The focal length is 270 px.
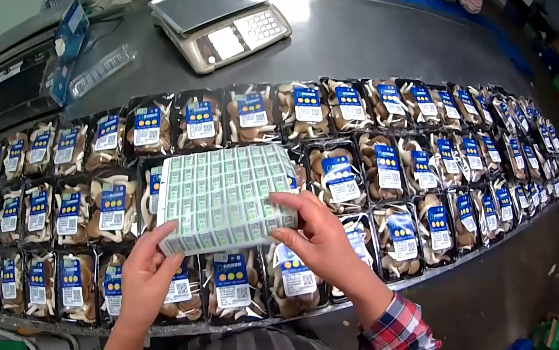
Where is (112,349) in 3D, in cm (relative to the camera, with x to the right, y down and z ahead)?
(-19.6, 20.9, 22.4)

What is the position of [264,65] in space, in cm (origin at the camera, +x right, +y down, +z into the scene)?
(-3.6, -30.7, 70.9)

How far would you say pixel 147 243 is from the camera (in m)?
0.268

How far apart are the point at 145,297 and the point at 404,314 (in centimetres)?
31.7

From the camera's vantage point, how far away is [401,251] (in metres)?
0.497

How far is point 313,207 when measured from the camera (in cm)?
28.9

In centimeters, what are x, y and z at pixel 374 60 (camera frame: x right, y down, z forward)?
(30.3, -35.6, 74.8)

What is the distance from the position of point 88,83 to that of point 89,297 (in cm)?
62.3

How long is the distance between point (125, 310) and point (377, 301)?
0.993 feet

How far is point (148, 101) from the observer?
0.579 metres

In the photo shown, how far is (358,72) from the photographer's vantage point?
2.317 ft

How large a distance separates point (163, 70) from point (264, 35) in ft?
1.022

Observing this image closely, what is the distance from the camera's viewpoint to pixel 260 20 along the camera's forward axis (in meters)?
0.712

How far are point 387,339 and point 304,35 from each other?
2.743ft

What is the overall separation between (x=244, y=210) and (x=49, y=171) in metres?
0.567

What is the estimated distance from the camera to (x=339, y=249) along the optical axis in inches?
11.20

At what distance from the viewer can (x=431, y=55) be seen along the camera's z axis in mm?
847

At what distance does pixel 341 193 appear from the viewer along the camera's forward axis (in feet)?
1.757
